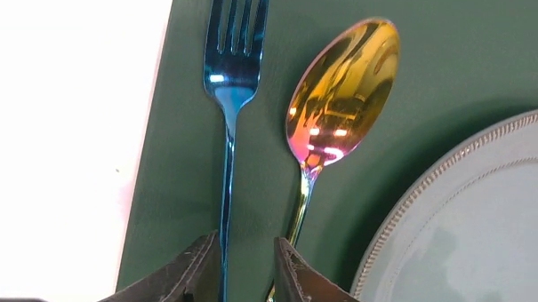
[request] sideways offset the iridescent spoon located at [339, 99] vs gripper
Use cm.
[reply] 3.6 cm to the right.
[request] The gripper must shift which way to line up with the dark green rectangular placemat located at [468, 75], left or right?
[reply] Right.
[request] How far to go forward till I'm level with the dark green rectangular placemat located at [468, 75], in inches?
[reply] 3.1 in.
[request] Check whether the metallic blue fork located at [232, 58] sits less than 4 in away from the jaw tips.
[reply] Yes.
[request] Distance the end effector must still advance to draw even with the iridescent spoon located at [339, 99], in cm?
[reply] 3.4 cm.
